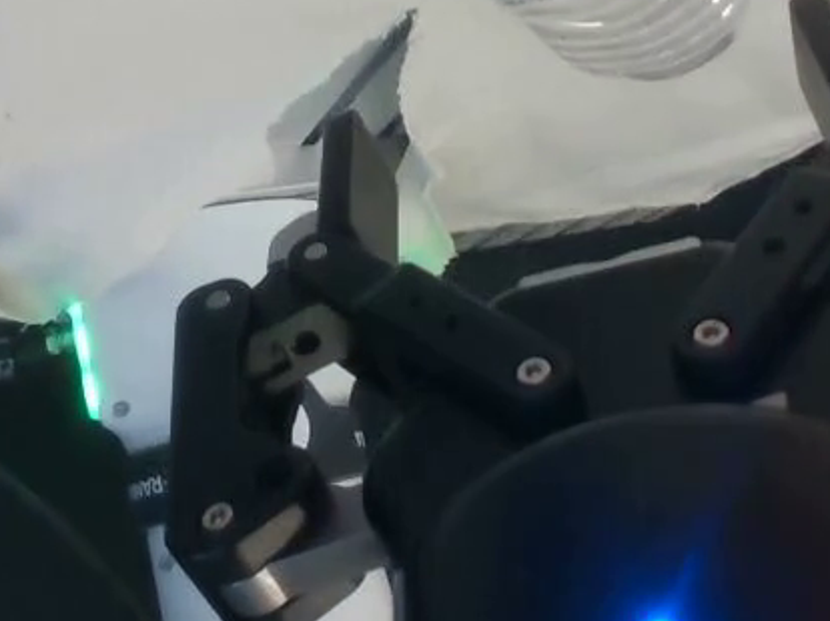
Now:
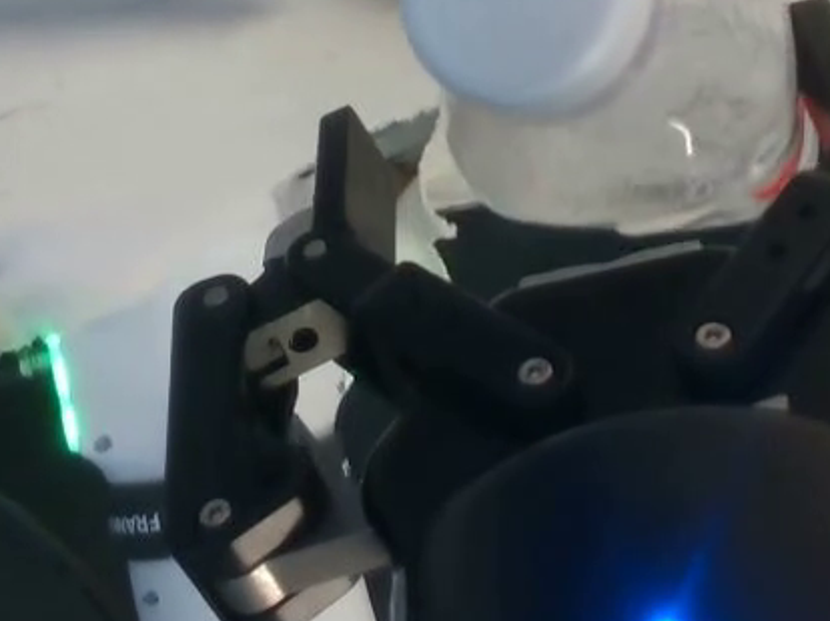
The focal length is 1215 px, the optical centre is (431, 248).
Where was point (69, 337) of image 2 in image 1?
[89, 305]
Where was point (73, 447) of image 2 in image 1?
[93, 415]
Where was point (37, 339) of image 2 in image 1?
[61, 314]
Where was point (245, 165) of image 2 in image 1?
[233, 98]
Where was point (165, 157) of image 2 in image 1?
[147, 71]
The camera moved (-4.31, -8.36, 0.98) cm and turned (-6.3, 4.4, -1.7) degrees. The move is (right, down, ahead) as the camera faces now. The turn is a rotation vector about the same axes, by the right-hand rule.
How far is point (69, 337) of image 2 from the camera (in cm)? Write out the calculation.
Same point in image 1: (89, 305)
Lens distortion: small
With the camera's turn undone = (89, 305) rotated by (6.3, -4.4, 1.7) degrees = (-14, 159)
Disparity in y = 159 - 337 = -178 px
Pixels from centre = 159 - 248 = -89 px
Depth = (focal length × move down - pixels from centre × move ahead) / disparity = (1215 × (-8.36) - (-89) × 0.98) / (-178) = (-10157.4 - (-87.22)) / (-178) = -10070.18 / (-178) = 56.6 cm
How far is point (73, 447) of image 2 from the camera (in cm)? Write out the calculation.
Same point in image 1: (93, 415)
Lens distortion: small
With the camera's turn undone = (93, 415) rotated by (6.3, -4.4, 1.7) degrees = (-10, 271)
Disparity in y = 271 - 447 = -176 px
Pixels from centre = 271 - 248 = 23 px
Depth = (focal length × move down - pixels from centre × move ahead) / disparity = (1215 × (-8.36) - 23 × 0.98) / (-176) = (-10157.4 - 22.54) / (-176) = -10179.94 / (-176) = 57.8 cm
